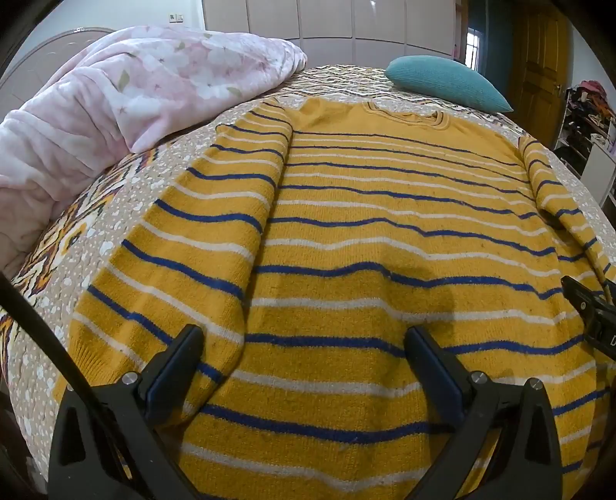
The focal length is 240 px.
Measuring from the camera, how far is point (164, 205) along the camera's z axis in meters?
0.150

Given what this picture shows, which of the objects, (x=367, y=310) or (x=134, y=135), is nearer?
(x=367, y=310)

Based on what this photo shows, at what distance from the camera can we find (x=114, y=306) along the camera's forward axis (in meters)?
0.104

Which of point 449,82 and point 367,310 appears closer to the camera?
point 367,310

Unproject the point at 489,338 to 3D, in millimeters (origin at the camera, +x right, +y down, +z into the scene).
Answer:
(92, 40, 87)

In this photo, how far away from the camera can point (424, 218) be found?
150mm

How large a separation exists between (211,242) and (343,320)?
3.41 inches

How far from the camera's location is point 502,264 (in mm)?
114

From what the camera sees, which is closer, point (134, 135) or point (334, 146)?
point (334, 146)

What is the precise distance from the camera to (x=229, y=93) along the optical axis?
405mm

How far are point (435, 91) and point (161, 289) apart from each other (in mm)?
777

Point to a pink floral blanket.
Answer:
(134, 89)

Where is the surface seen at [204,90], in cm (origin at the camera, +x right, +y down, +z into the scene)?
(-20.2, -33.8, 35.8)

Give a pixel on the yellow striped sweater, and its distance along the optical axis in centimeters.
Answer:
(366, 215), 15.2 centimeters

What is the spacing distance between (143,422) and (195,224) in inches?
5.06

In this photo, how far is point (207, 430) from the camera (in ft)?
0.238

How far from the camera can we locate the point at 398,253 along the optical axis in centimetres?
12.6

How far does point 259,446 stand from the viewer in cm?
7.0

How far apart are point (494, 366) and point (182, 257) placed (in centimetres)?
17.9
